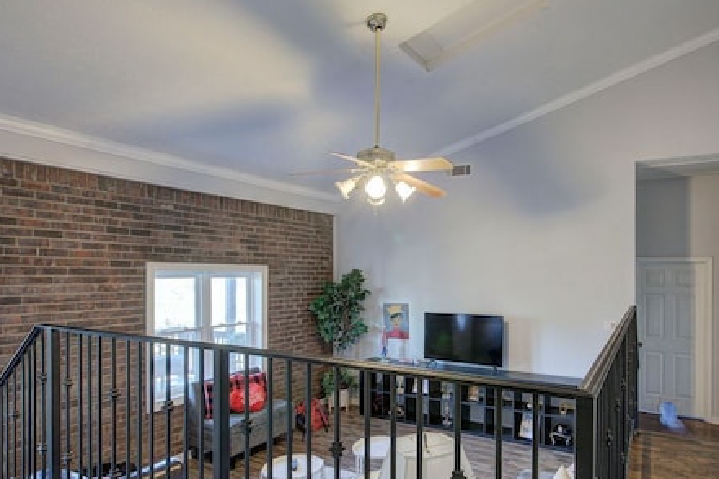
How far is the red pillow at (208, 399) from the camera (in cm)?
467.6
